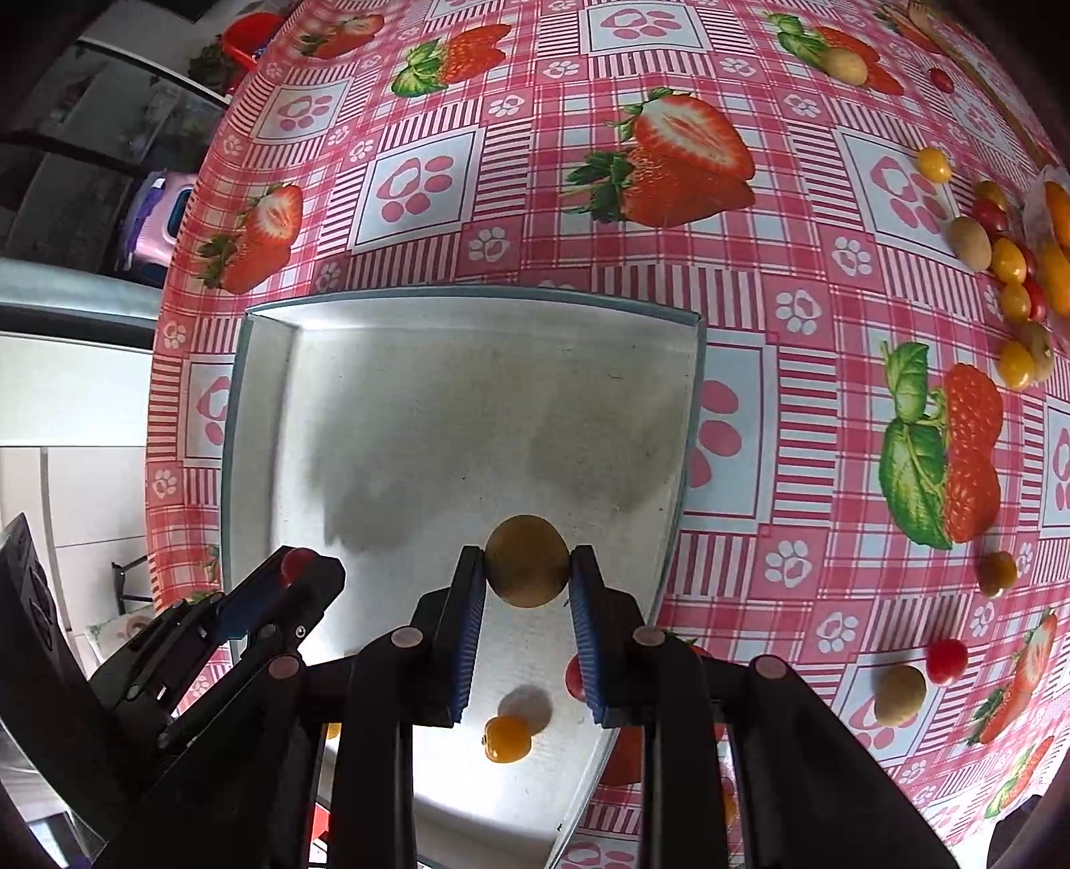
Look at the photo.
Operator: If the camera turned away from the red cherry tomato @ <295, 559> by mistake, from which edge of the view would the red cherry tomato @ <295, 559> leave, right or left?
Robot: Left
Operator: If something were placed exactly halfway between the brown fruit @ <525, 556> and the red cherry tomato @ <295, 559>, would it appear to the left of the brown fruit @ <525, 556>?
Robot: Yes
